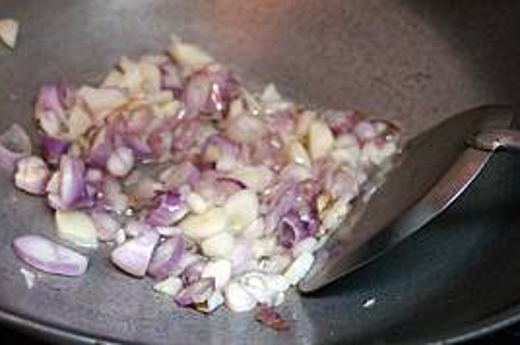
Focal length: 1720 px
what is distance of the white onion piece at (49, 256) to the camera
A: 58.8 cm B: 123.9 cm C: 28.0 cm
-> A
Is the diced aromatics pile at (195, 177) less than 80 cm from the camera?
A: No B: Yes
-> B
I'd like the distance from the camera to the point at (53, 128).
A: 101.8 cm B: 64.1 cm C: 161.6 cm
-> B
